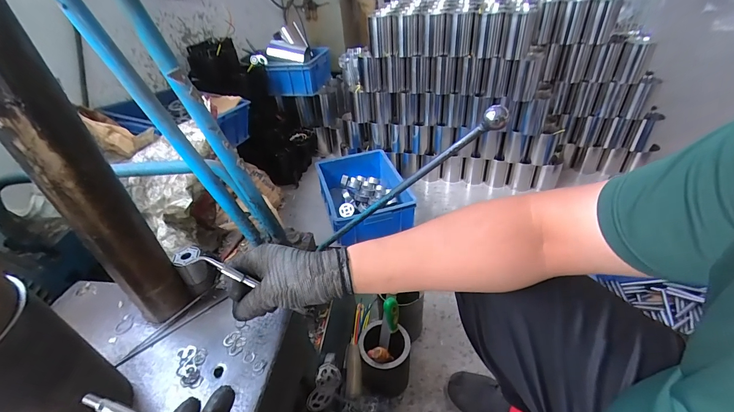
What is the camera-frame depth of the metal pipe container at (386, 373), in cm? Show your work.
Edges: (382, 320), (383, 396)
Real span across the view ≈ 17.9 cm
Span in the image = √((383 − 382)² + (396 − 320)²) = 76 px
Focal length ≈ 340 px
Distance = focal length × real span / span in the image = 340 × 17.9 / 76 = 80.1 cm
